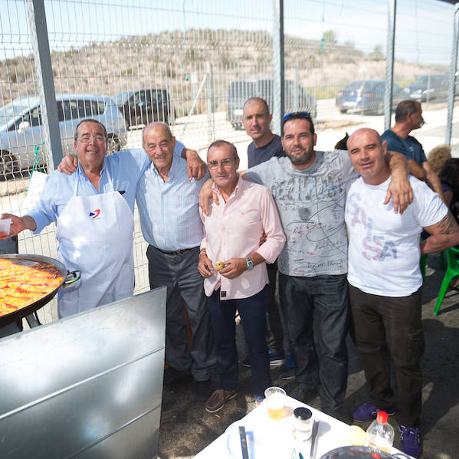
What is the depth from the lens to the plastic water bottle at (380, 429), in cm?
183.9
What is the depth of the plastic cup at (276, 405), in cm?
208.0
